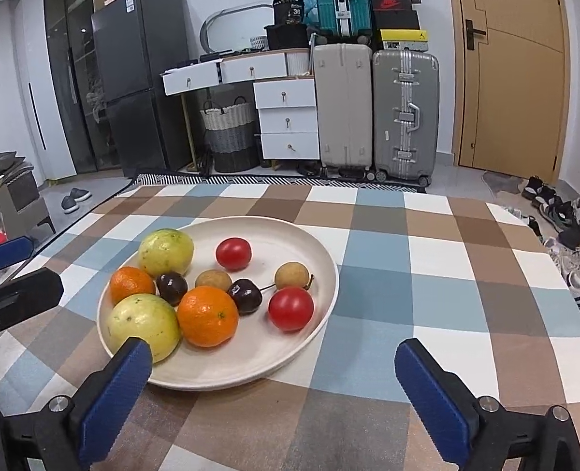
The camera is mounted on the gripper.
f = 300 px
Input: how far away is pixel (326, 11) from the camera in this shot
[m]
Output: 1.225
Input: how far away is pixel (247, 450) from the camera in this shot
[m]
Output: 0.132
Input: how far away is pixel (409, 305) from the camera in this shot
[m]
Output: 0.220
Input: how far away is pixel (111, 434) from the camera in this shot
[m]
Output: 0.061
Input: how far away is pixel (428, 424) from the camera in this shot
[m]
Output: 0.071
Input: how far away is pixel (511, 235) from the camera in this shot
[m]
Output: 0.294
